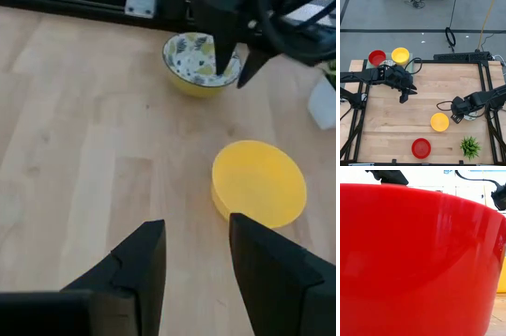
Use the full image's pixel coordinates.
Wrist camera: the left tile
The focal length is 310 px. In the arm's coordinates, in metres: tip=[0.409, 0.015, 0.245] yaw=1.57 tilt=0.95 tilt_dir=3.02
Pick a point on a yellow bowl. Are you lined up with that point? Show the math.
Yellow bowl: at (258, 182)
Where the gripper would land if lowered vertically: (139, 320)
Offset right in the image ≈ 0.152 m
Offset up in the image ≈ 0.173 m
Image right, in the arm's axes = (cos(yaw), sin(yaw)) = (cos(1.57), sin(1.57)) = (0.001, 1.000)
Image up, in the arm's axes = (-sin(yaw), cos(yaw)) = (-1.000, 0.001)
Move = offset right · image right + offset up · image up = 0.152 · (0.001, 1.000) + 0.173 · (-1.000, 0.001) = (-0.173, 0.152) m
New position = tip + move = (0.409, 0.015) + (-0.173, 0.152) = (0.236, 0.167) m
Distance to move = √((-0.173)² + 0.152²) = 0.230 m
Lined up (within 0.02 m)? 0.230 ≥ 0.02, so no
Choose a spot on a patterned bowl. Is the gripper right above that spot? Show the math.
Patterned bowl: at (203, 63)
Where the gripper would land if lowered vertically: (139, 320)
Offset right in the image ≈ 0.083 m
Offset up in the image ≈ 0.383 m
Image right, in the arm's axes = (cos(yaw), sin(yaw)) = (cos(1.57), sin(1.57)) = (0.001, 1.000)
Image up, in the arm's axes = (-sin(yaw), cos(yaw)) = (-1.000, 0.001)
Move = offset right · image right + offset up · image up = 0.083 · (0.001, 1.000) + 0.383 · (-1.000, 0.001) = (-0.383, 0.083) m
New position = tip + move = (0.409, 0.015) + (-0.383, 0.083) = (0.026, 0.098) m
Distance to move = √((-0.383)² + 0.083²) = 0.392 m
Lined up (within 0.02 m)? 0.392 ≥ 0.02, so no
